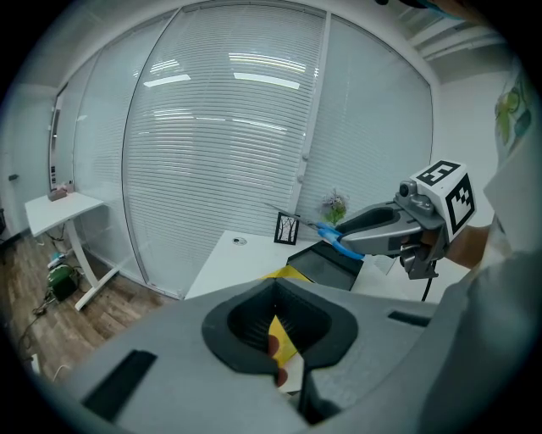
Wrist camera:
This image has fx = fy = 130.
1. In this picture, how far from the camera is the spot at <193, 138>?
51.3 centimeters.
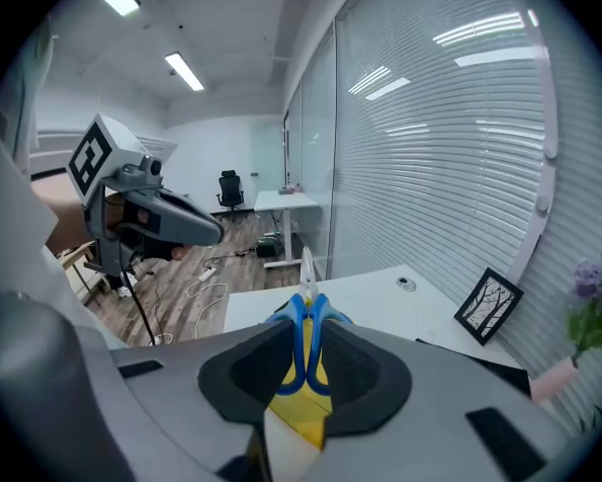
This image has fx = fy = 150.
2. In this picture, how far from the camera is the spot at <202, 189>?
351.3 centimeters.
